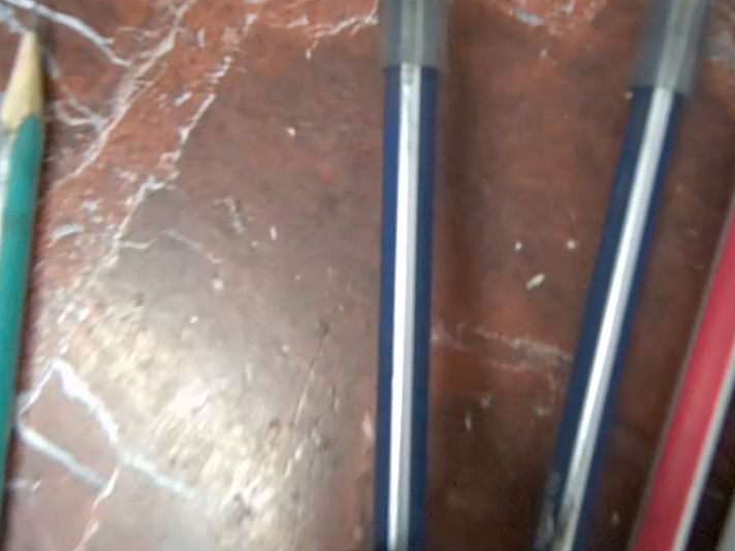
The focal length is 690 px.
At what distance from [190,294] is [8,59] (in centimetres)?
5.0

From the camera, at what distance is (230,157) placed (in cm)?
11.5

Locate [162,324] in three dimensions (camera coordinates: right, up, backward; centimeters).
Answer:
(-3.4, -0.7, -11.9)

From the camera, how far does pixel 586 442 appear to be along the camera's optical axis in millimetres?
105

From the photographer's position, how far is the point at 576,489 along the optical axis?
105 millimetres

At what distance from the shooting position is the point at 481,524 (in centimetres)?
11.5

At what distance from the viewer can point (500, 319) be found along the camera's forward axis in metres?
0.111

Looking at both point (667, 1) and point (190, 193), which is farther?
point (190, 193)

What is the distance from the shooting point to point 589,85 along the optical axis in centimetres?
10.6

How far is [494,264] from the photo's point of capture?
0.111 m

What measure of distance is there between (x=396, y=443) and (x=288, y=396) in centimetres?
2.8

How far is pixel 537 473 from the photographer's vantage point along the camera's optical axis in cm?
11.3

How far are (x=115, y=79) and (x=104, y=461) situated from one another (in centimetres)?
6.0

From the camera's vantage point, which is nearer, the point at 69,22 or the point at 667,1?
the point at 667,1

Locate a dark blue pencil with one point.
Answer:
[411, 261]

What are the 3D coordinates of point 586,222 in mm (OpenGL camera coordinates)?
(35, 8, -108)
